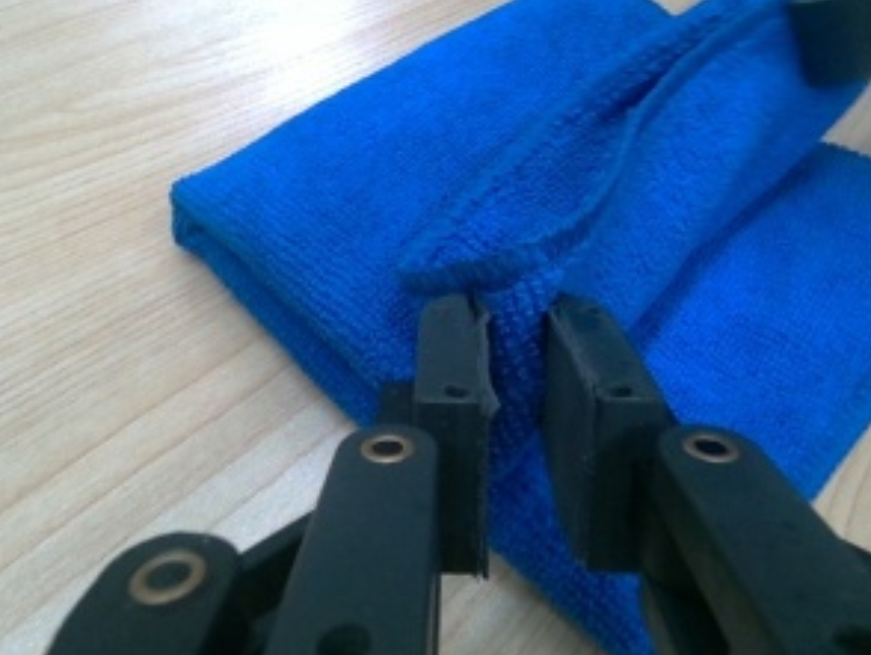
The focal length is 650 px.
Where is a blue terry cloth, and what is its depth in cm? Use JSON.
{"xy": [582, 155], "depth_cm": 12.4}
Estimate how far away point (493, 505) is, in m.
0.101
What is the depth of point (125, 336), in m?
0.149
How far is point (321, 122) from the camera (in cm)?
16.4
